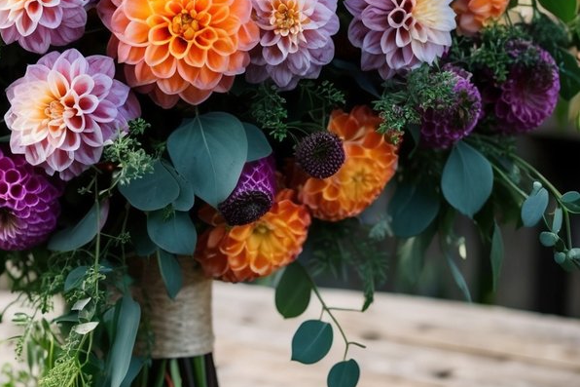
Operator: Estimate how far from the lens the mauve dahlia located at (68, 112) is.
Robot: 1.3 m
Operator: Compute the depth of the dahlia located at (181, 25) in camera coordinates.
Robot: 1.3 m
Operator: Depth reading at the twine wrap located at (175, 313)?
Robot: 1.4 m
